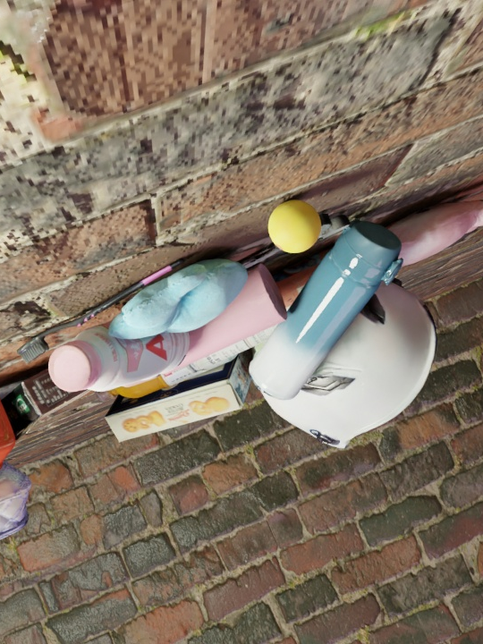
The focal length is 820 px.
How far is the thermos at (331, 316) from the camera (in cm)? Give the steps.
Edge pixels: (387, 229), (266, 394)
Physical size across the view ≈ 21.4 cm
Size in the image = √((387 − 266)² + (394 − 229)²) = 205 px
Distance from the camera = focal length × physical size ÷ size in the image = 820 × 21.4 ÷ 205 = 85.6 cm
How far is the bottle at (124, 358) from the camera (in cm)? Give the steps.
Edge pixels: (49, 356), (185, 356)
Physical size across the view ≈ 12.4 cm
Size in the image = 185 − 49 = 136 px
Distance from the camera = focal length × physical size ÷ size in the image = 820 × 12.4 ÷ 136 = 74.8 cm
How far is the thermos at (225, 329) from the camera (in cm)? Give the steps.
Edge pixels: (269, 273), (173, 369)
Physical size across the view ≈ 14.5 cm
Size in the image = √((269 − 173)² + (369 − 273)²) = 136 px
Distance from the camera = focal length × physical size ÷ size in the image = 820 × 14.5 ÷ 136 = 87.4 cm
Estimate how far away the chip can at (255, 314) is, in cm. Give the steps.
Edge pixels: (186, 372), (312, 266)
Physical size across the view ≈ 18.9 cm
Size in the image = √((312 − 186)² + (372 − 266)²) = 165 px
Distance from the camera = focal length × physical size ÷ size in the image = 820 × 18.9 ÷ 165 = 93.9 cm
